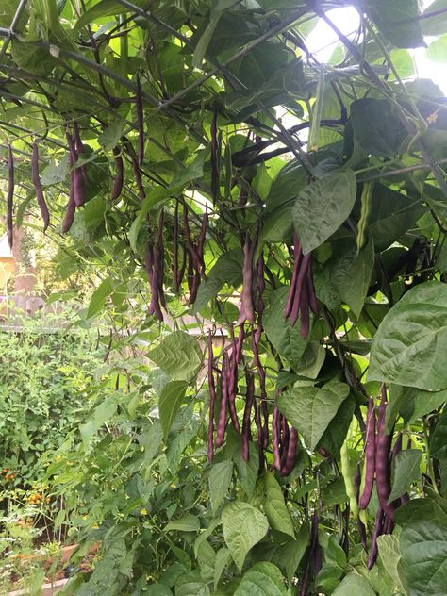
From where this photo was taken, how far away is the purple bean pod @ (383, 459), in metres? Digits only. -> 1.051
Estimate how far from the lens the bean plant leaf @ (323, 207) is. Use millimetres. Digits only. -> 1014
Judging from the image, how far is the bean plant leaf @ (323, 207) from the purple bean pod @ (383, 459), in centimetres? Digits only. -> 34.0
